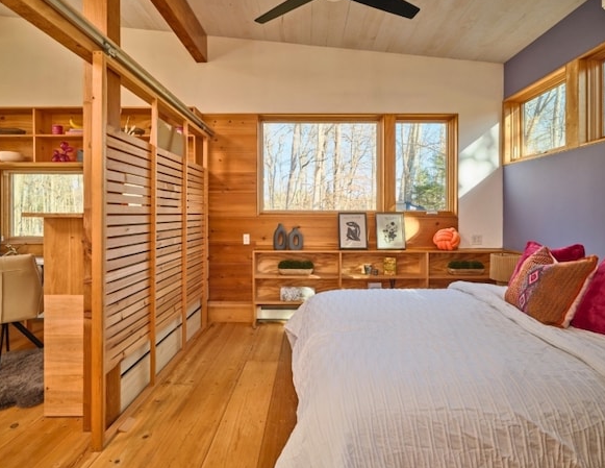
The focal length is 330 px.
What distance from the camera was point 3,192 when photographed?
149 inches

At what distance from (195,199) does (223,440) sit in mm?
2189

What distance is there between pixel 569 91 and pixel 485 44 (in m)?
0.94

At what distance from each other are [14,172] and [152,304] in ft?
10.3

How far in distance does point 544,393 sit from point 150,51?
4.39 metres

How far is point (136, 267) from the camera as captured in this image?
2.09 meters

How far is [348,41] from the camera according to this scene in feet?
11.2

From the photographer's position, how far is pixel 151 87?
217cm

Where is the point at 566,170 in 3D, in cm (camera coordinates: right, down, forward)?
(216, -52, 272)

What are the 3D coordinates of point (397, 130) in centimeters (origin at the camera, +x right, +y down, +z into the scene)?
(109, -119, 375)

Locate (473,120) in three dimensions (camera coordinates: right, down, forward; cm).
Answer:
(188, -126, 363)

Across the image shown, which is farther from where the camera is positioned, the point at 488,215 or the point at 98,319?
the point at 488,215

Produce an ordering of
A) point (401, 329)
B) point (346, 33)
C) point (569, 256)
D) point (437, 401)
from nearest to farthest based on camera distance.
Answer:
point (437, 401) < point (401, 329) < point (569, 256) < point (346, 33)

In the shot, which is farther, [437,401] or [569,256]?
[569,256]

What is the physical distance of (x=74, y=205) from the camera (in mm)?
3897

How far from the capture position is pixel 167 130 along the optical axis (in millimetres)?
2624

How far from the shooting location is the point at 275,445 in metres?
1.74

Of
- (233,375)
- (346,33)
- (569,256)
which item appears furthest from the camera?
(346,33)

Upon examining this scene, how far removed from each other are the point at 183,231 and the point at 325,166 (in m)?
1.77

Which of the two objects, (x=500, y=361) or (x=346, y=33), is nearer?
(x=500, y=361)

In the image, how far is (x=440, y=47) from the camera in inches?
132

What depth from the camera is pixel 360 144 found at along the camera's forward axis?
12.4 feet

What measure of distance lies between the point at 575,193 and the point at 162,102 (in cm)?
327
